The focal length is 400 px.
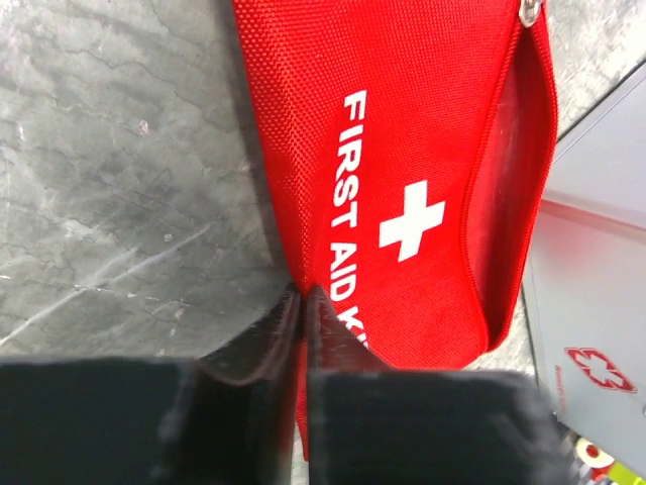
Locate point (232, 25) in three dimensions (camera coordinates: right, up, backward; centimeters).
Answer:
(-2.5, 6.1, -10.9)

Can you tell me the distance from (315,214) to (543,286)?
0.548ft

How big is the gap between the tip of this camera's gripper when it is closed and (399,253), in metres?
0.045

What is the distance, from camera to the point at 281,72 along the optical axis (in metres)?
0.108

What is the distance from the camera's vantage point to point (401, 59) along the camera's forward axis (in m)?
0.130

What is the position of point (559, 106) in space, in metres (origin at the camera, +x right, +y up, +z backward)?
(0.123, 0.071, -0.202)

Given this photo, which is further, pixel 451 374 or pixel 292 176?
pixel 292 176

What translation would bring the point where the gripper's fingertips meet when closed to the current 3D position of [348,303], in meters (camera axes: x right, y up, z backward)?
(0.017, -0.006, -0.013)

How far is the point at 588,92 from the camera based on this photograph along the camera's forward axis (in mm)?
212

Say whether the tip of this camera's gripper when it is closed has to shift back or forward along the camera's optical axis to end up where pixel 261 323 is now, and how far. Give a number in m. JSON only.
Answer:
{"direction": "back", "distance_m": 0.048}

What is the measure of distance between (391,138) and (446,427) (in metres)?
0.123

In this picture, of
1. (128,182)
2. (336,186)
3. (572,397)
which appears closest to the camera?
(128,182)

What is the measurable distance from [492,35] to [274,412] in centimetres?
15.1

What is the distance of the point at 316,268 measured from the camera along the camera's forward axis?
0.142 meters

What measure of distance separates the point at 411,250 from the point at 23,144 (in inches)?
5.41

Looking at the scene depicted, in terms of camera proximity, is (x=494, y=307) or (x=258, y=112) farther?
(x=494, y=307)

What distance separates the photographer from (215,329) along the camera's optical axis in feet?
0.463

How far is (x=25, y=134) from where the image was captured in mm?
94

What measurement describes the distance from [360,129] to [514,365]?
235 millimetres

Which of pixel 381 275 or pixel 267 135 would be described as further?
pixel 381 275

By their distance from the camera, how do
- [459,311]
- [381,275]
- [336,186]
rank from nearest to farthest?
[336,186]
[381,275]
[459,311]

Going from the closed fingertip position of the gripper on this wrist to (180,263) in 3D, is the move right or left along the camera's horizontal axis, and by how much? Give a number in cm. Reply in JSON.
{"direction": "left", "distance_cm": 3.9}

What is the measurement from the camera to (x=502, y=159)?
0.607ft

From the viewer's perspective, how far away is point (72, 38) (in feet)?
0.301

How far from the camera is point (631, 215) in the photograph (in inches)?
6.20

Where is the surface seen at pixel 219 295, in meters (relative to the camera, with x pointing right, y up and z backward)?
(-0.035, -0.017, -0.137)

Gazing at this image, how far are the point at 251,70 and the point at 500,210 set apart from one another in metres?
0.142
